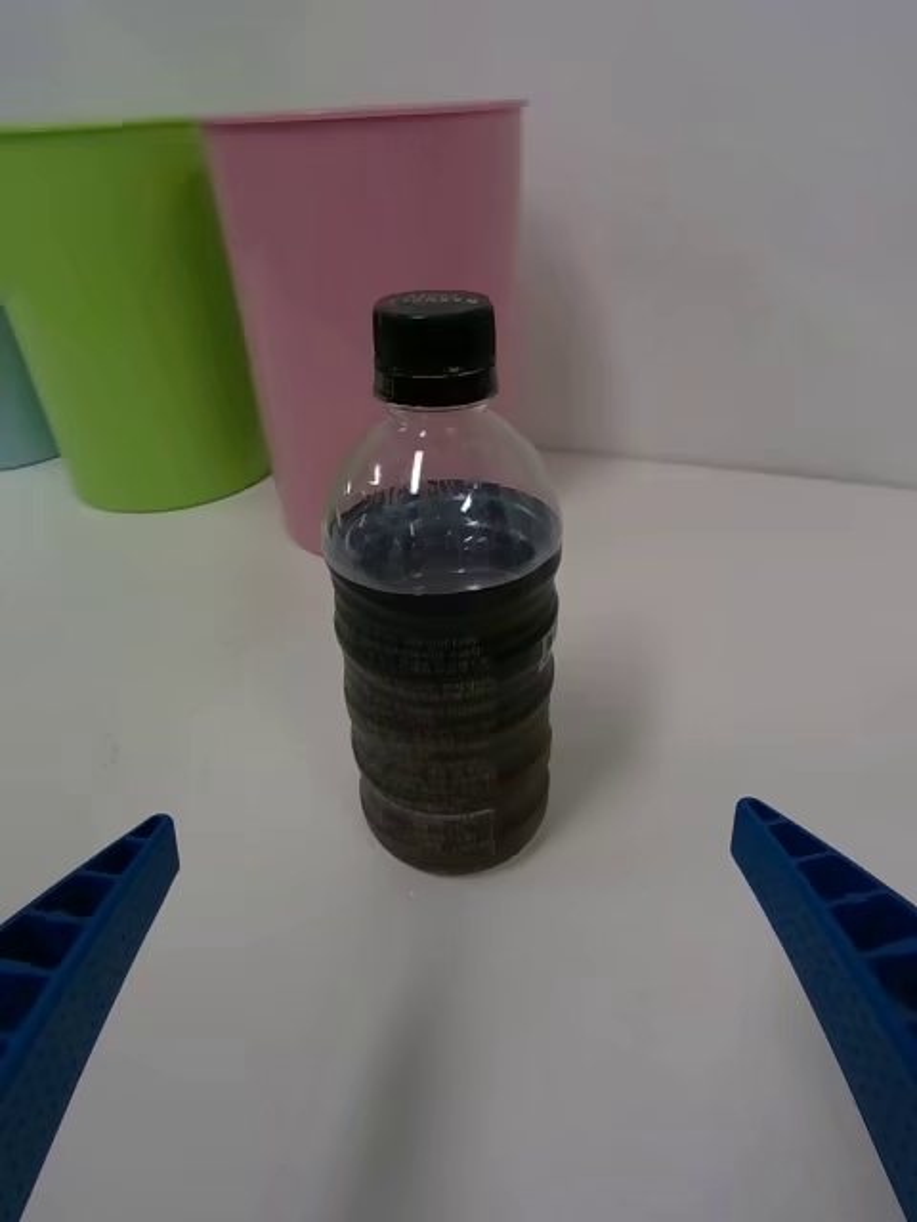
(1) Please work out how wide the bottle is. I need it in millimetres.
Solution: About 62 mm
